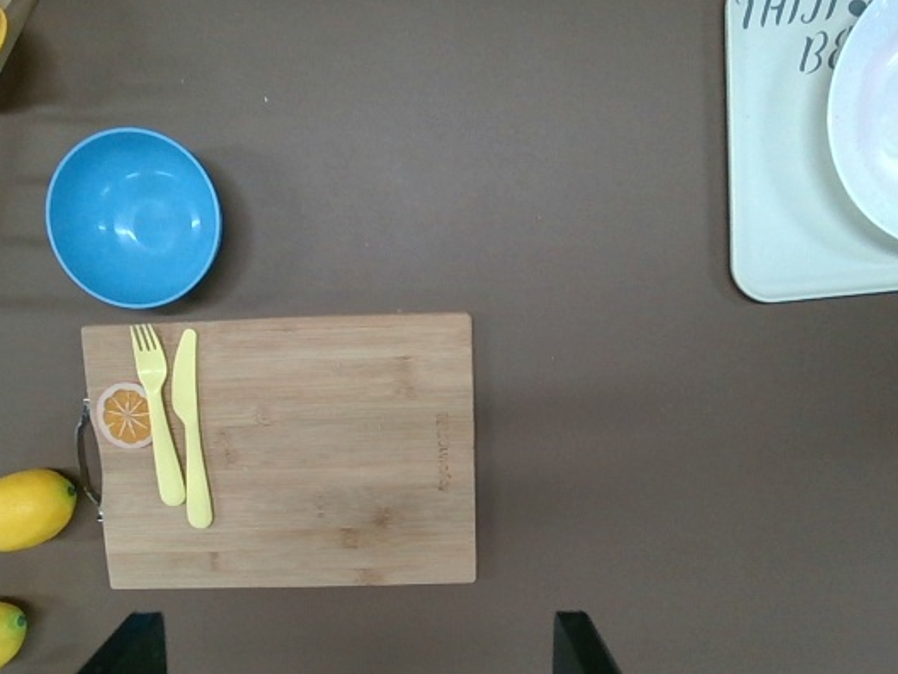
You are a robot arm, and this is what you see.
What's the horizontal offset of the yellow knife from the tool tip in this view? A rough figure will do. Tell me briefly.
Should be 17 cm left.
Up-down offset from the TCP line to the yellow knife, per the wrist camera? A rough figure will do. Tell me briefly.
Target offset 2 cm up.
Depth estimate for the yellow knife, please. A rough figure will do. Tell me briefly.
About 55 cm from the camera.
